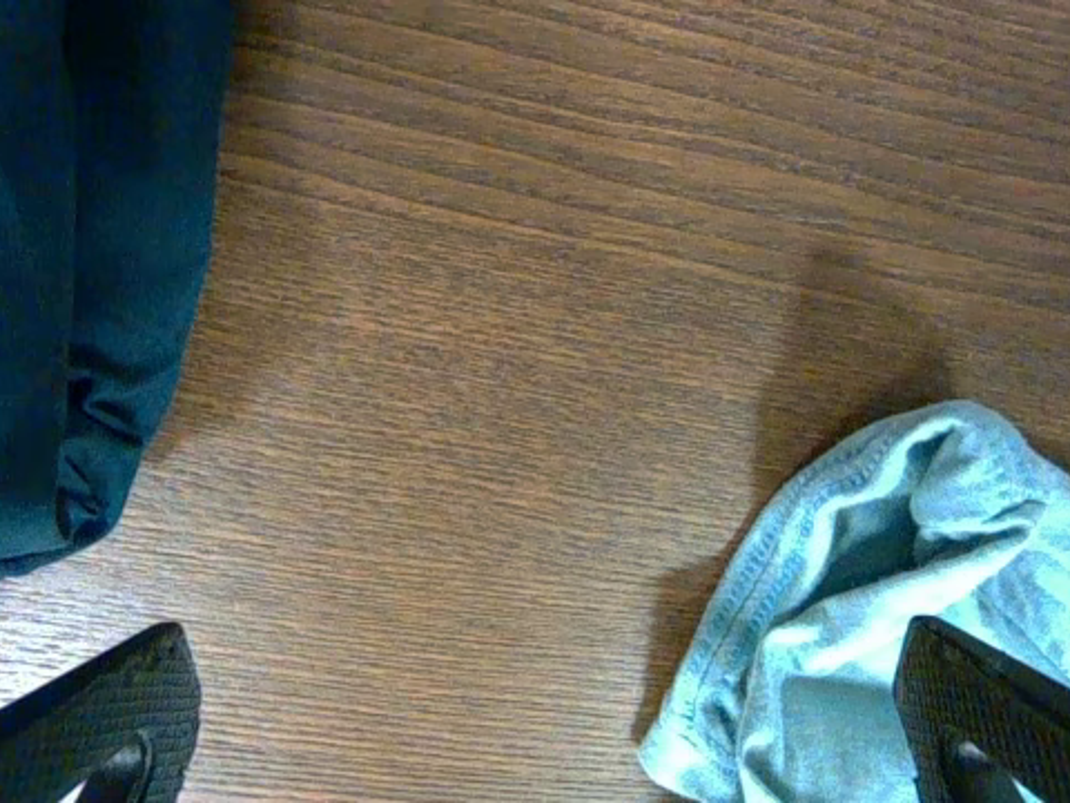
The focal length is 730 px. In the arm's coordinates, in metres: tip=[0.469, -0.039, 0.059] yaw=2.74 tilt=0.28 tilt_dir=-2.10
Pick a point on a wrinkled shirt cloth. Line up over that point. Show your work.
Wrinkled shirt cloth: at (930, 523)
Where the gripper would land: (539, 497)
Gap right in the picture ≈ 0.083 m
Gap up in the picture ≈ -0.002 m
Picture right, in the arm's axes = (cos(yaw), sin(yaw)) = (cos(2.74), sin(2.74)) = (-0.920, 0.391)
Picture up, in the arm's axes = (-sin(yaw), cos(yaw)) = (-0.391, -0.920)
Move = gap right × picture right + gap up × picture up = 0.083 × (-0.920, 0.391) + (-0.002) × (-0.391, -0.920) = (-0.076, 0.034) m
Target = tip + move = (0.469, -0.039) + (-0.076, 0.034) = (0.393, -0.005) m
Length of the move = √((-0.076)² + 0.034²) = 0.083 m
Lined up already (within 0.02 m)? 0.083 ≥ 0.02, so no
